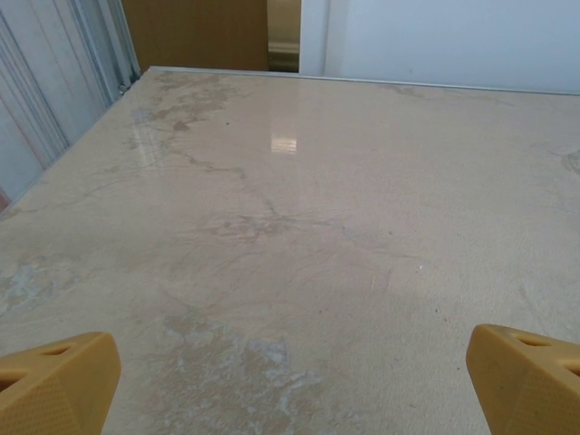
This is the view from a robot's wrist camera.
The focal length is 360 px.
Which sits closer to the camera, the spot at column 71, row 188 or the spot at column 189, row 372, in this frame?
The spot at column 189, row 372 is closer to the camera.
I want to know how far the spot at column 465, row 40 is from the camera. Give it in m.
About 0.473 m.
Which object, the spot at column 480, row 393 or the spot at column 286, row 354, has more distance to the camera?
the spot at column 286, row 354
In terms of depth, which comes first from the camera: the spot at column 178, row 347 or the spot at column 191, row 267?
Pretty sure it's the spot at column 178, row 347.
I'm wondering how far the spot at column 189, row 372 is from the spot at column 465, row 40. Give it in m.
Best guess: 0.519 m.
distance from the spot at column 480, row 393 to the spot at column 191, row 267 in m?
About 0.179 m.
